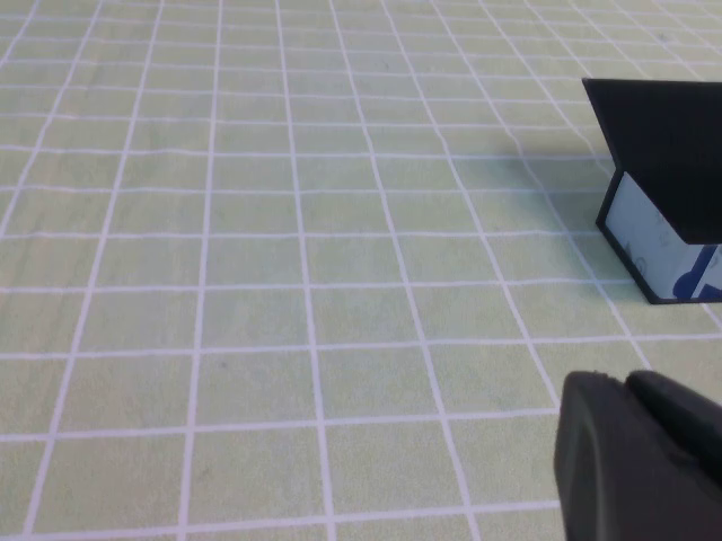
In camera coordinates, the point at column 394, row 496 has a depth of 24.4 cm.
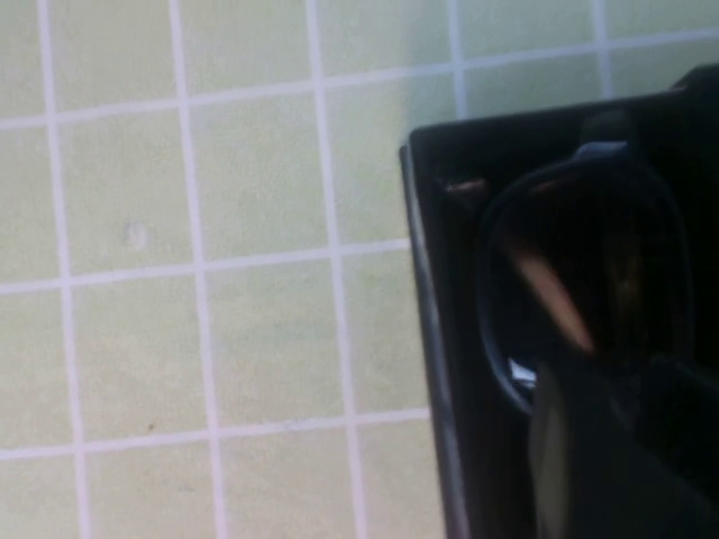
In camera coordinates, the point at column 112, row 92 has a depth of 19.3 cm.
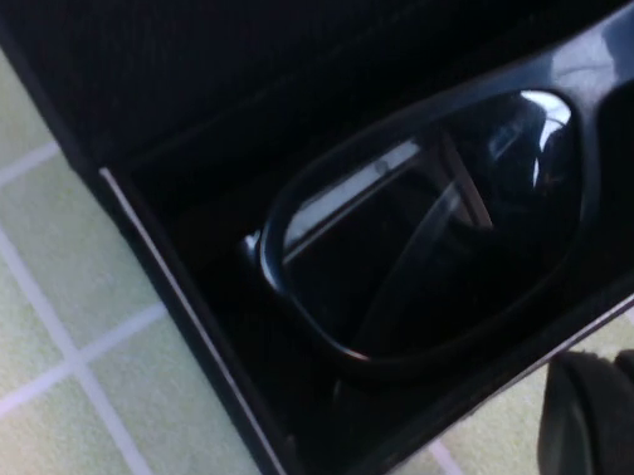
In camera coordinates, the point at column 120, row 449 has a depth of 15.0 cm.
